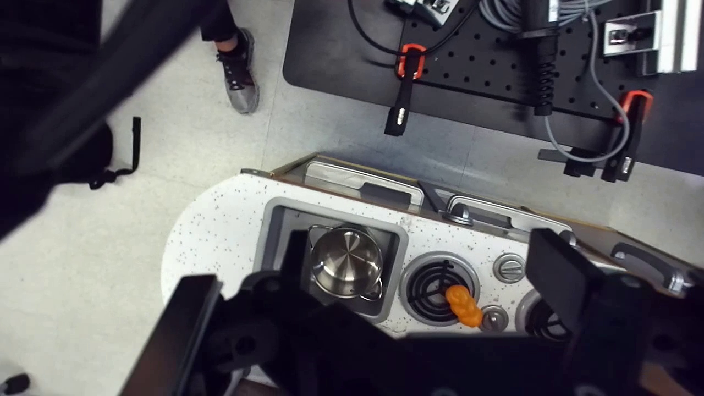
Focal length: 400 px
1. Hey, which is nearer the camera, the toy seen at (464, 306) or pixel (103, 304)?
The toy seen at (464, 306)
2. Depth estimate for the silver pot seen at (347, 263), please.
Approx. 73.1 centimetres
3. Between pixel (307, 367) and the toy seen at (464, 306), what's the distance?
Approx. 60.9 centimetres
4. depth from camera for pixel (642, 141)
Approx. 51.0 centimetres
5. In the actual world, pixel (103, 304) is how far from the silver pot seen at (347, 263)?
Approx. 117.2 centimetres
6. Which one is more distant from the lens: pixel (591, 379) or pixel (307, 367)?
Pixel (307, 367)
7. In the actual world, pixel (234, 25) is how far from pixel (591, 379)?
Approx. 124.8 centimetres
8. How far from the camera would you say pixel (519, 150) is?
Approx. 120.3 centimetres
